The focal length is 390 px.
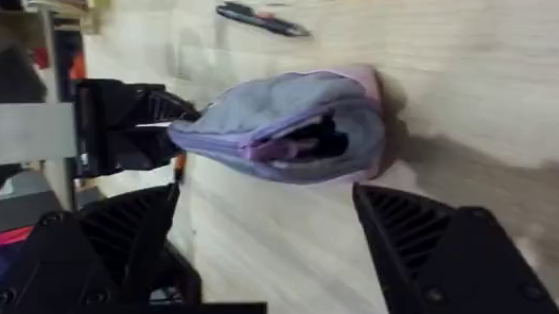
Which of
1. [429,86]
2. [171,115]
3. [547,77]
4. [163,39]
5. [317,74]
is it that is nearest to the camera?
[547,77]

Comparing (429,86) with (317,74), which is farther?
(317,74)

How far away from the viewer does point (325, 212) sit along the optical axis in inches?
13.56

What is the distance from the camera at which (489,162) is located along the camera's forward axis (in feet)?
0.748

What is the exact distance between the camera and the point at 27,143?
35.4cm

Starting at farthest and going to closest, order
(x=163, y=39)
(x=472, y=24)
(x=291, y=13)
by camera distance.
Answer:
(x=163, y=39)
(x=291, y=13)
(x=472, y=24)

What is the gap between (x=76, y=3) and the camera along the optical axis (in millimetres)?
799

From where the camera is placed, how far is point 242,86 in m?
0.310

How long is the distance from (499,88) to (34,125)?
0.380m

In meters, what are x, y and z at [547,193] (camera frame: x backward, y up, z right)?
(-0.207, -0.019, 0.139)

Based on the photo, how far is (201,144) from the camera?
11.88 inches

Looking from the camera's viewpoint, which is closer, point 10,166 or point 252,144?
point 252,144

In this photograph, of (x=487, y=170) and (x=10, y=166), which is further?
(x=10, y=166)

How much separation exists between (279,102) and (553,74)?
147 mm

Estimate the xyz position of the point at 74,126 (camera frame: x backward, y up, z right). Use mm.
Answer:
(-386, 31, -208)

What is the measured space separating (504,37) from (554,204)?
0.298ft

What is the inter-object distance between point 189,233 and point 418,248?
1.665 ft

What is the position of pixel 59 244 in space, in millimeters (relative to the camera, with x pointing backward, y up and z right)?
(-125, -29, -72)

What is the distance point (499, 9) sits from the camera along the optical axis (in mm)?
212

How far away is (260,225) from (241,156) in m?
0.196

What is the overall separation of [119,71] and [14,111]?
1.442ft

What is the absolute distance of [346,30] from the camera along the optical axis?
0.294m

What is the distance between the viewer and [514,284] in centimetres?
11.2
